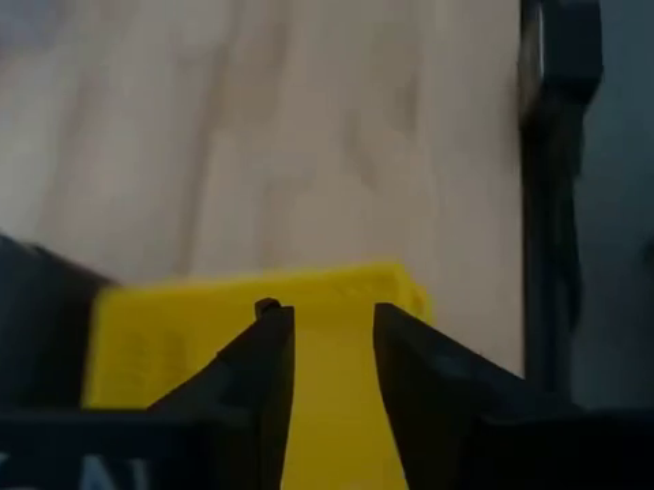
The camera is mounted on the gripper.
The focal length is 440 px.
Input: Depth of the spot at column 333, row 229 minus depth of the spot at column 222, row 385?
Output: 20.8 cm
Input: In terms of depth, which comes first from the camera: the spot at column 79, row 33 or the spot at column 378, row 193?
Output: the spot at column 378, row 193
Input: what depth is the spot at column 116, row 29 at
Output: 35.6 cm
Input: What's the distance to the spot at column 18, row 119 from the camera position?
Output: 35.4 cm
Input: Next, the distance between the spot at column 360, row 154 and the spot at column 116, row 29.
Output: 24.3 cm
Input: How far is the spot at column 222, row 385 away from the spot at column 79, row 33?
Output: 41.3 cm
Input: What's the distance from my viewpoint to the spot at column 360, row 154?
Output: 28.1 cm
Input: What distance is there between the spot at column 333, row 229 and the spot at column 378, row 193?
Output: 3.5 cm
